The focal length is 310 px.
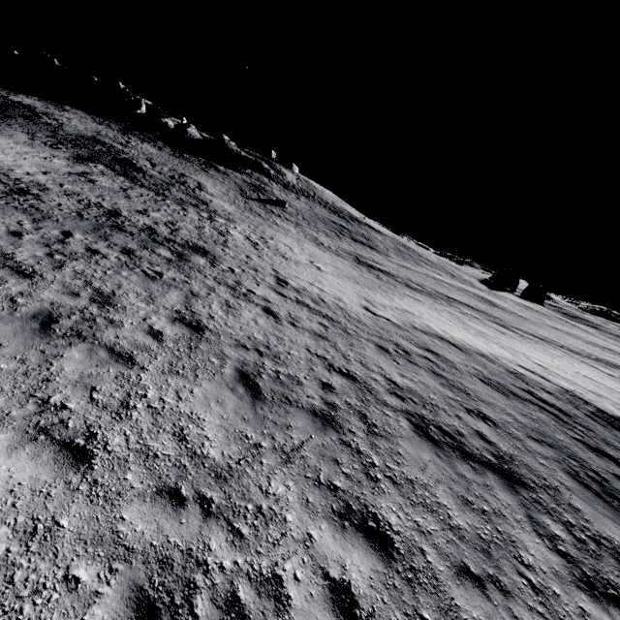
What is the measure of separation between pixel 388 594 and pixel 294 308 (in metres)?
8.97

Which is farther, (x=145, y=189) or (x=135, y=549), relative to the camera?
(x=145, y=189)

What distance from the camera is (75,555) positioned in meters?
2.96

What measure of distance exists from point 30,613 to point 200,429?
2.50m

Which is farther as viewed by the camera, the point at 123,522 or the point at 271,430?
the point at 271,430

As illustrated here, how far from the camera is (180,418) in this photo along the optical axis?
495 centimetres

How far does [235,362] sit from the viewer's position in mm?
6965

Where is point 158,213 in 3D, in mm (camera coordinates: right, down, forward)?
(-9690, -6160, 19812)

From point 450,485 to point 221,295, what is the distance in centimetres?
823

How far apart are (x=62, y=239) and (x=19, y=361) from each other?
24.4 feet

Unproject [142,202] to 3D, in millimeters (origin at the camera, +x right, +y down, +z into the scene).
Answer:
(-11379, -7289, 21109)

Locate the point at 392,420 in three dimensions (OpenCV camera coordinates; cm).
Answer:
(186, 249, 696)

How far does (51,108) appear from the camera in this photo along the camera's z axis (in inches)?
1686

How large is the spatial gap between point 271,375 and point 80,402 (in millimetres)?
3493

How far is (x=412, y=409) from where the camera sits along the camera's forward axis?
7730 millimetres

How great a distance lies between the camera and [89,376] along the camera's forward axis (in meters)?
5.07

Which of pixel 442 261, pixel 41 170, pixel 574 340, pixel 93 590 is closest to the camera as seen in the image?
pixel 93 590

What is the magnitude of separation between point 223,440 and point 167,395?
1.30 meters

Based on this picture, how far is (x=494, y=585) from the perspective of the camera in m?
4.24

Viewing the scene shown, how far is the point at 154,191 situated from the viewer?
26469 mm

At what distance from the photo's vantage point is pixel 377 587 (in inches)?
146

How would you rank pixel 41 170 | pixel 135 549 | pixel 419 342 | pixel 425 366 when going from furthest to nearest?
pixel 41 170
pixel 419 342
pixel 425 366
pixel 135 549
